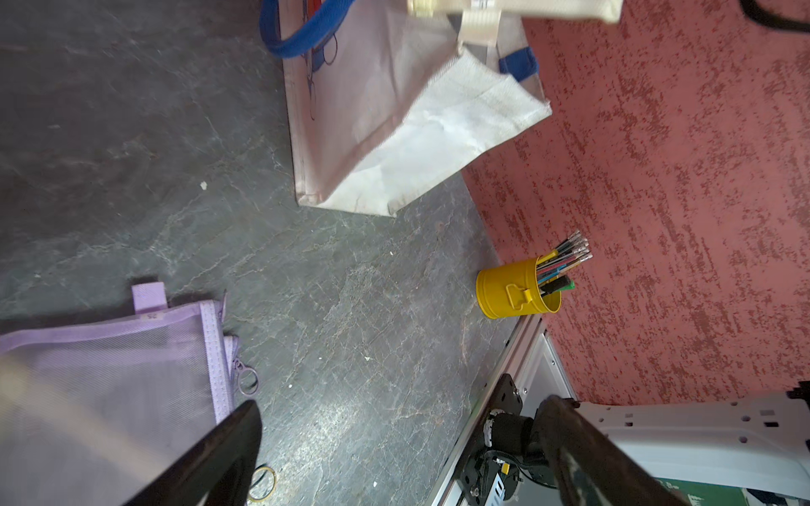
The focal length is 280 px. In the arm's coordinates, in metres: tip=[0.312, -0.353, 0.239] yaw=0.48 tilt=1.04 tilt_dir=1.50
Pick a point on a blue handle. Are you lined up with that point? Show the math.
Blue handle: pixel (319, 27)
Spot straight below the gripper: (235, 382)
Offset right in the picture: about -0.021 m, ignoring height (the point only appears right of the landing spot because of the viewpoint)
Offset up in the picture: about 0.241 m
Picture right, in the arm's axes = (cos(yaw), sin(yaw)) = (cos(0.48), sin(0.48)) = (0.887, 0.462)
Picture up, in the arm's axes = (-sin(yaw), cos(yaw)) = (-0.462, 0.887)
Move = offset right * picture right + offset up * picture up = -0.021 * (0.887, 0.462) + 0.241 * (-0.462, 0.887) = (-0.130, 0.204) m
Target = tip + move = (0.312, -0.353) + (-0.130, 0.204) = (0.182, -0.149) m
Length of the move = sqrt((-0.130)^2 + 0.204^2) = 0.242 m
Lined up (within 0.02 m)? 0.242 >= 0.02, so no
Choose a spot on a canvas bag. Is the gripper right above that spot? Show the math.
Canvas bag: pixel (400, 104)
Spot straight below the gripper: (235, 382)
Offset right in the picture: about 0.042 m
Offset up in the picture: about 0.193 m
Picture right, in the arm's axes = (cos(yaw), sin(yaw)) = (cos(0.48), sin(0.48)) = (0.887, 0.462)
Picture up, in the arm's axes = (-sin(yaw), cos(yaw)) = (-0.462, 0.887)
Move = offset right * picture right + offset up * picture up = 0.042 * (0.887, 0.462) + 0.193 * (-0.462, 0.887) = (-0.052, 0.191) m
Target = tip + move = (0.312, -0.353) + (-0.052, 0.191) = (0.260, -0.162) m
Length of the move = sqrt((-0.052)^2 + 0.191^2) = 0.198 m
Lined up (within 0.02 m)? 0.198 >= 0.02, so no
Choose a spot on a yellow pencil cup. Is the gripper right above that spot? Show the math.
Yellow pencil cup: pixel (507, 290)
Spot straight below the gripper: (235, 382)
Offset right in the picture: about 0.376 m
Offset up in the picture: about 0.123 m
Picture right, in the arm's axes = (cos(yaw), sin(yaw)) = (cos(0.48), sin(0.48)) = (0.887, 0.462)
Picture up, in the arm's axes = (-sin(yaw), cos(yaw)) = (-0.462, 0.887)
Move = offset right * picture right + offset up * picture up = 0.376 * (0.887, 0.462) + 0.123 * (-0.462, 0.887) = (0.277, 0.283) m
Target = tip + move = (0.312, -0.353) + (0.277, 0.283) = (0.589, -0.070) m
Length of the move = sqrt(0.277^2 + 0.283^2) = 0.396 m
Lined up (within 0.02 m)? 0.396 >= 0.02, so no
